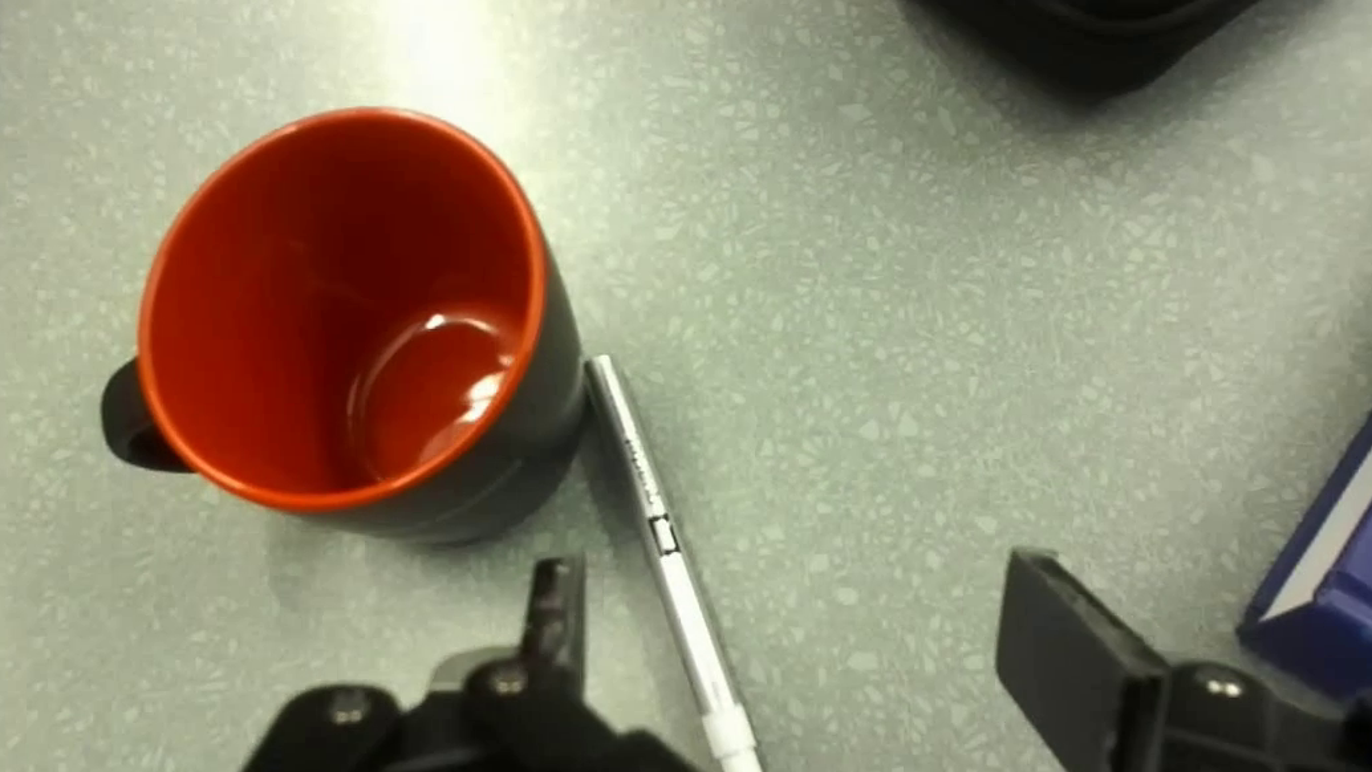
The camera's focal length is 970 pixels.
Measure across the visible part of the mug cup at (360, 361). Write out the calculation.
True span ≈ 8.3 cm
Opposite edges: (323, 516), (420, 115)
Span in the image = √((420 − 323)² + (516 − 115)²) = 413 px
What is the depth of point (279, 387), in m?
0.247
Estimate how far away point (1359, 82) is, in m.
0.256
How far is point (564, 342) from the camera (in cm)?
21.5
